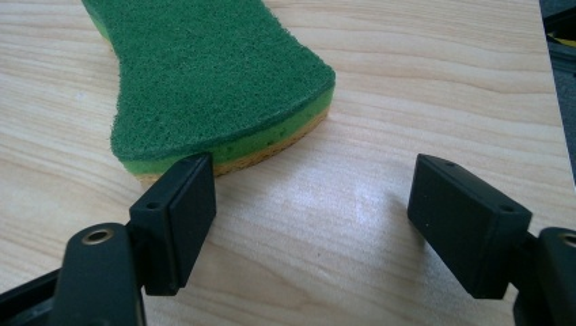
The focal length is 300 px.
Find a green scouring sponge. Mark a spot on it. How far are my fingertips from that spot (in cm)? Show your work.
Where the fingertips would meet: at (310, 180), depth: about 11.2 cm
Green scouring sponge: at (227, 87), depth: about 10.0 cm
Forward = object depth - fingertip depth = 10.0 - 11.2 = -1.2 cm
Right of the fingertips: about -2.9 cm
Down from the fingertips: about -3.2 cm
Total distance = sqrt(forward^2 + right^2 + down^2) = sqrt((-1.2)^2 + (-2.9)^2 + (-3.2)^2) = 4.5 cm
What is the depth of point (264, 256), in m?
0.100
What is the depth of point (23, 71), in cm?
13.7
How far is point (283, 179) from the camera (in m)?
0.113
